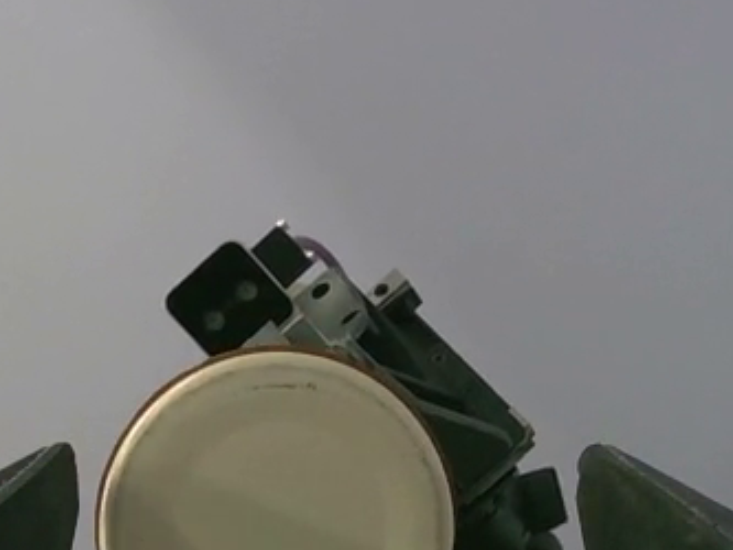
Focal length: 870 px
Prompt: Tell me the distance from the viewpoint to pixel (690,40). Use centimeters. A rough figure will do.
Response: 72 cm

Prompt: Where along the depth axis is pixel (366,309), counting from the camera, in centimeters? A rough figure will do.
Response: 30 cm

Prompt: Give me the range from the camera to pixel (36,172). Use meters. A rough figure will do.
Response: 0.71 m

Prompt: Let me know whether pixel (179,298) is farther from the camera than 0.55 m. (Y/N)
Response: N

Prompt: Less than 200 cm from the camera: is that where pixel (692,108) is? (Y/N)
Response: Y

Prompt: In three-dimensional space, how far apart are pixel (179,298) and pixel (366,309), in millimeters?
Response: 89 mm

